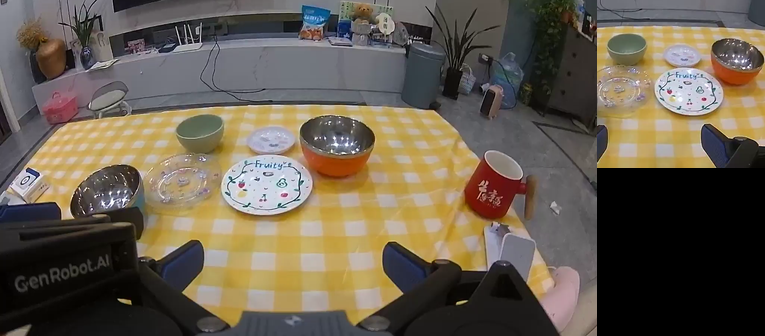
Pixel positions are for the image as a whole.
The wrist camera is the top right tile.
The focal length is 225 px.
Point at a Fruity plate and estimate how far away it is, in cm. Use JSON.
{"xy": [688, 92], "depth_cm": 47.1}
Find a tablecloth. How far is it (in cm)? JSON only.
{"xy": [653, 145], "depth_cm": 37.4}
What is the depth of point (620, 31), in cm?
68.2
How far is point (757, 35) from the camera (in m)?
0.696
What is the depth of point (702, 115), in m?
0.429
